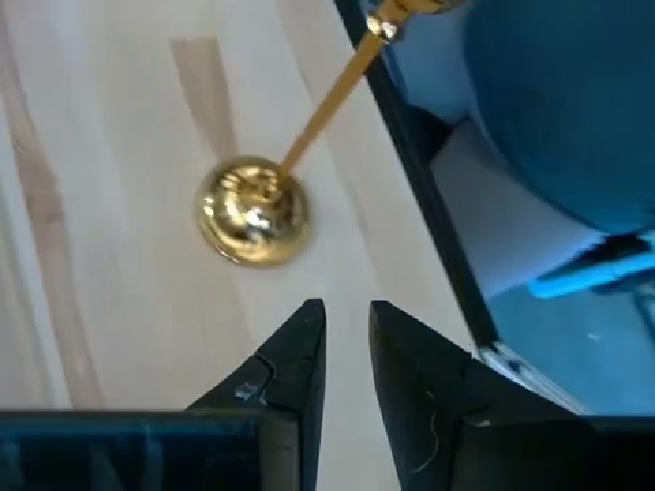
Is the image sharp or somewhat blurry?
Somewhat blurry
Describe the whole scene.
A shiny gold object with a rounded base and a thin stem is on a pale wood-look surface with a dark edge. Two black gripper fingers point in from the bottom of the view. Past the edge, on the right, there are blurry blue and grey shapes.
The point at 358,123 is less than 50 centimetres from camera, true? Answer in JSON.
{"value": true}
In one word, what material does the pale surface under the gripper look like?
Wood
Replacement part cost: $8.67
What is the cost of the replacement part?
The replacement part costs $8.67.
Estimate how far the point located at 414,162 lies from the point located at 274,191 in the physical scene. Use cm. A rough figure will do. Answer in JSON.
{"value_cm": 12}
